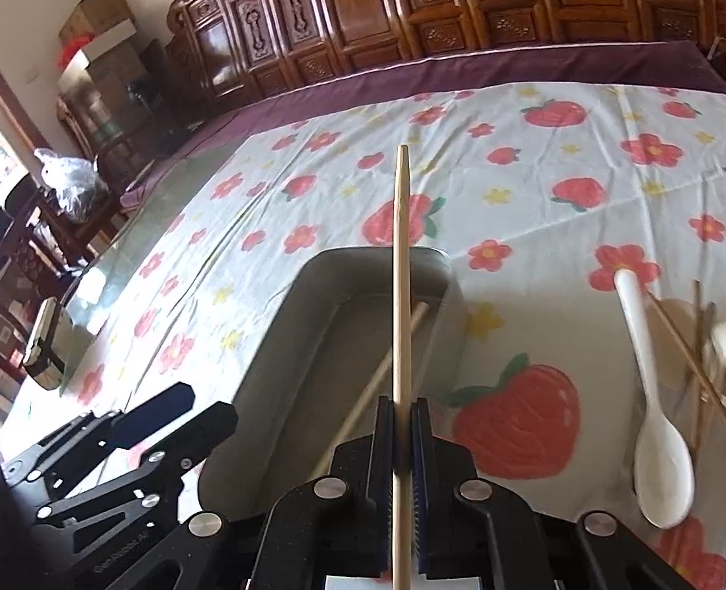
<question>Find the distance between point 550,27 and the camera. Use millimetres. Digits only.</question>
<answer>842</answer>
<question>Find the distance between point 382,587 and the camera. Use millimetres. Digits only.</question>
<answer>183</answer>
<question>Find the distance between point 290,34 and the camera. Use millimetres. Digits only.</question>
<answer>1232</answer>
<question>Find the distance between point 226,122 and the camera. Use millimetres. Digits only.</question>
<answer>1434</answer>
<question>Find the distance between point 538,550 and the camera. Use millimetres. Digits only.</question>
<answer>56</answer>
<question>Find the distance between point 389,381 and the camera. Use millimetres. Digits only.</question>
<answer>271</answer>
